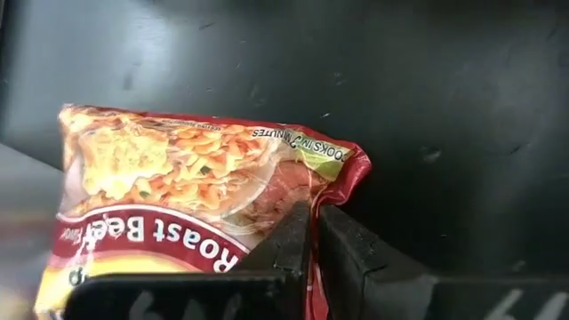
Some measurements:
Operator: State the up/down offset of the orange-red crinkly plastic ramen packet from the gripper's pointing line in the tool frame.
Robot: Up by 13mm
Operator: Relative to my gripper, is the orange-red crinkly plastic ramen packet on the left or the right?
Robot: Left
